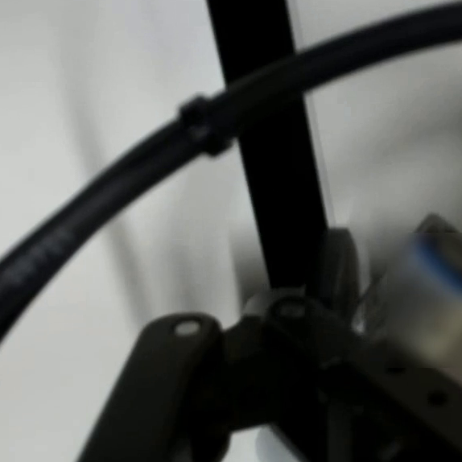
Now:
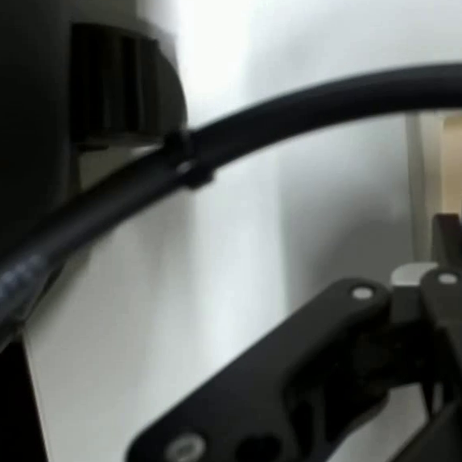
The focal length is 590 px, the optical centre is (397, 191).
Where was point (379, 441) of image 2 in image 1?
out of view
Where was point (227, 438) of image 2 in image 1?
on the gripper
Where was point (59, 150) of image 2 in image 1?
out of view
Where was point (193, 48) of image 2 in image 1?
out of view
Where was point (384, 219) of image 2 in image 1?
out of view
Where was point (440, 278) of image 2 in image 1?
on the gripper
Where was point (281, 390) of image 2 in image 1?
on the gripper
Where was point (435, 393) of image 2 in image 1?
on the gripper
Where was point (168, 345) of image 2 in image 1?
out of view
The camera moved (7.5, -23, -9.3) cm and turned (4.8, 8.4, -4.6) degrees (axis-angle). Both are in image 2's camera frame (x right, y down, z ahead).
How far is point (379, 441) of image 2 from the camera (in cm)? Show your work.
Same point in image 1: out of view, so can't triangulate
Depth ≈ 22.9 cm
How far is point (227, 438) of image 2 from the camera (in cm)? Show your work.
Same point in image 1: it moves with the camera, so can't triangulate
Depth ≈ 8.3 cm
